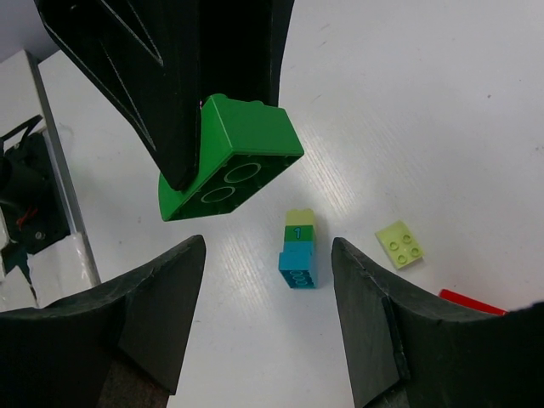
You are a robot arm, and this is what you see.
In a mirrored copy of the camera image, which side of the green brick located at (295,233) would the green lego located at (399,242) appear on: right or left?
Left
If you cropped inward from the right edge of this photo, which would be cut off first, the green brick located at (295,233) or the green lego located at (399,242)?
The green lego
